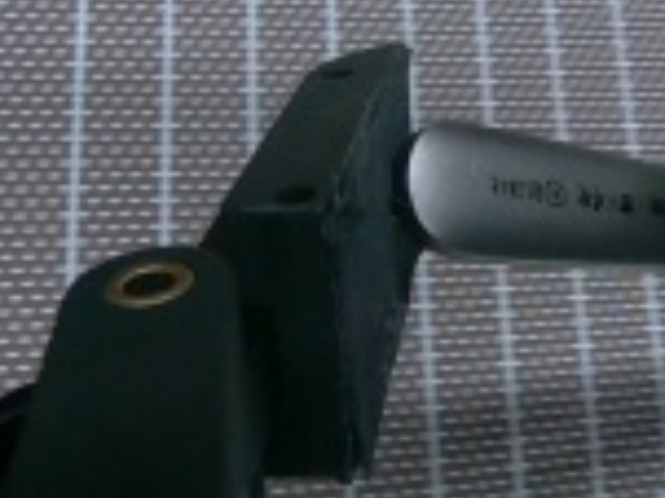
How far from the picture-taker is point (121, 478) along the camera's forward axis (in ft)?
0.205

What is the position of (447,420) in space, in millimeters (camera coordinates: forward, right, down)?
(153, 18, 27)

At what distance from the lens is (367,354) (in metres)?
0.092

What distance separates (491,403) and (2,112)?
88 mm

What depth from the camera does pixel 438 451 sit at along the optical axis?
0.500ft

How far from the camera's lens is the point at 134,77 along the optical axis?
0.532 ft

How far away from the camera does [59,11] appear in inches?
6.46

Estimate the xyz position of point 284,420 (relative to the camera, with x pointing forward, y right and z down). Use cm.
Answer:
(8.8, -0.4, 1.5)

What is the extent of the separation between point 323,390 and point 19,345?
0.266ft

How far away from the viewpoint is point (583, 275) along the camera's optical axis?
0.517ft

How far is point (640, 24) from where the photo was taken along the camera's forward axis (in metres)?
0.167

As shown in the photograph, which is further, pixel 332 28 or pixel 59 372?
pixel 332 28

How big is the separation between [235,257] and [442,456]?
8.0 centimetres

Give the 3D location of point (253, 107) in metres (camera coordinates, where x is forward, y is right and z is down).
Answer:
(0.162, -0.012, -0.023)

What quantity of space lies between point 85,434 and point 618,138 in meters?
0.120

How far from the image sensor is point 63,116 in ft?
0.527

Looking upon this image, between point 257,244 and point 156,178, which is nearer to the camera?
point 257,244

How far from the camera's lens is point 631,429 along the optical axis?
0.154 meters

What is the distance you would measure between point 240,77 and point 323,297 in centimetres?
8.7

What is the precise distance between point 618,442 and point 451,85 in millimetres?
66
